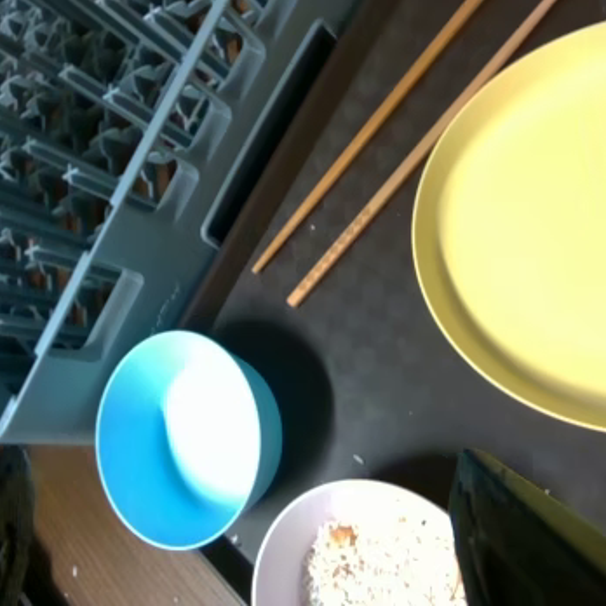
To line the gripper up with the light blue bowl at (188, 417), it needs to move 3.2 centimeters to the left.
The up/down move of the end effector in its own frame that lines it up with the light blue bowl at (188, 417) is 15.6 centimeters down.
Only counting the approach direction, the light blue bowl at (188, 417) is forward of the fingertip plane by 22.7 centimeters.
